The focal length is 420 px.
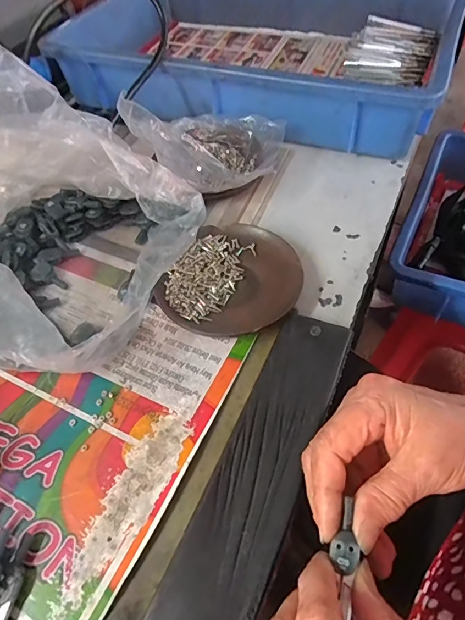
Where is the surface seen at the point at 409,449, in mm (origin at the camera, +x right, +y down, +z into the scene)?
(90, 71, 216)

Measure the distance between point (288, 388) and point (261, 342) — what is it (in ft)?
0.151

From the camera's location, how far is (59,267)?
375 mm

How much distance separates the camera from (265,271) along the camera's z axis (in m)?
0.346

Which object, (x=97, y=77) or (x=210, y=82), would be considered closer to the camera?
(x=210, y=82)

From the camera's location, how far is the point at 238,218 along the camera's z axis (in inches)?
15.83

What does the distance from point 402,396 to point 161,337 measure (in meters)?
0.176

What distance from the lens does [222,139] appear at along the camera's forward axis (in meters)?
0.451

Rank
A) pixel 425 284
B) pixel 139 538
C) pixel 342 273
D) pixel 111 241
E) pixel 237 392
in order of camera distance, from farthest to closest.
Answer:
pixel 425 284
pixel 111 241
pixel 342 273
pixel 237 392
pixel 139 538

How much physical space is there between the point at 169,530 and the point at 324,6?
2.139ft

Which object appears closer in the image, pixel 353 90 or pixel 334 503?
pixel 334 503

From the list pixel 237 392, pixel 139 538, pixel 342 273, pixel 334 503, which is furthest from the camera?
pixel 342 273

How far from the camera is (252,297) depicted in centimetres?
33.4

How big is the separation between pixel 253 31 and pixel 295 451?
2.081ft

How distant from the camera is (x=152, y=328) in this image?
32.9 centimetres

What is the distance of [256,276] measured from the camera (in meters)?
0.346

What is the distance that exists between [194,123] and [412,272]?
284 mm

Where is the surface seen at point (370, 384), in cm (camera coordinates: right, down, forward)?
(7.4, 4.0, 22.9)

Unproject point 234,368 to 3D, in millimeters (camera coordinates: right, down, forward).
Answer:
(1, 42, 301)

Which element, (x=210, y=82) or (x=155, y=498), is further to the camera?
(x=210, y=82)

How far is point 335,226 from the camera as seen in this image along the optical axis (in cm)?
38.2

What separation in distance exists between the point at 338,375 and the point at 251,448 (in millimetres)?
77

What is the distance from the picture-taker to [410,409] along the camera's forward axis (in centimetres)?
22.2
